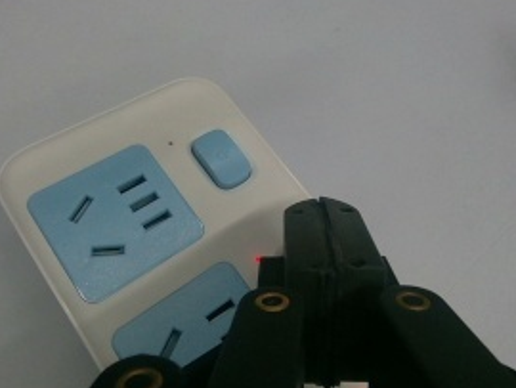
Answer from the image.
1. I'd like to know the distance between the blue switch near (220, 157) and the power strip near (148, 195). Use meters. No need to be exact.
0.02 meters
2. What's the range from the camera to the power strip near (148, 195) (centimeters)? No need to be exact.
11 centimeters
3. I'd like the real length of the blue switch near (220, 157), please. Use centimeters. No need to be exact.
2 centimeters
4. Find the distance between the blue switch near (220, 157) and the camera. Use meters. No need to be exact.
0.12 meters
